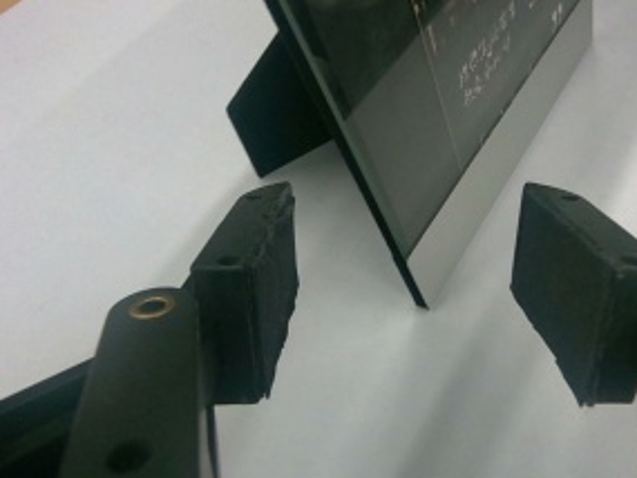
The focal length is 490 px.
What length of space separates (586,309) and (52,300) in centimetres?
19.4

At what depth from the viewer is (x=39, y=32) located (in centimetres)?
32.2

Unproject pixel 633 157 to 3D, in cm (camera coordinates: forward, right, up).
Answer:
(17.7, 12.4, 3.2)

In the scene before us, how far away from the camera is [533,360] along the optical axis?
0.146 meters

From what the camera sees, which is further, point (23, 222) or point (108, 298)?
point (23, 222)

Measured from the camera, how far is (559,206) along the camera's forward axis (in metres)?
0.091

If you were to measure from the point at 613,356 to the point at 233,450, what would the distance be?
118 millimetres

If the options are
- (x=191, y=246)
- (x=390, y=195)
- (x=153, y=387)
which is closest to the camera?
(x=153, y=387)

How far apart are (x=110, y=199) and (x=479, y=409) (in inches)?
6.99

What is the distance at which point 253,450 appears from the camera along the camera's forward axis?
0.152m

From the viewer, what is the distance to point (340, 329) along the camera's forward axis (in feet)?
0.549

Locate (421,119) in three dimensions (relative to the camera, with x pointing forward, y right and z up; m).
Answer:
(0.134, 0.029, 0.034)

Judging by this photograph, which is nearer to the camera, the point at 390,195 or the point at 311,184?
the point at 390,195

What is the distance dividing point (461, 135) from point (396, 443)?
3.86 inches

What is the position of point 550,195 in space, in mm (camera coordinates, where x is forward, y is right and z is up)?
(96, 48, 9)

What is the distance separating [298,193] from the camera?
204 millimetres

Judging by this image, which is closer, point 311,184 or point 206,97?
point 311,184

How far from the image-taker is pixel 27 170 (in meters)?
0.249

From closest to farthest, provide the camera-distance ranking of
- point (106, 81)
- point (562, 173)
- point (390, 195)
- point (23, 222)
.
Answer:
point (390, 195) → point (562, 173) → point (23, 222) → point (106, 81)

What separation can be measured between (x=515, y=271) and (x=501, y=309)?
0.176 feet

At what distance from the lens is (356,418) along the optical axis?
15.0 cm

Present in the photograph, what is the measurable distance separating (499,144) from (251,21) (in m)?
0.175

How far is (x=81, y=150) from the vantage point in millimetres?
249
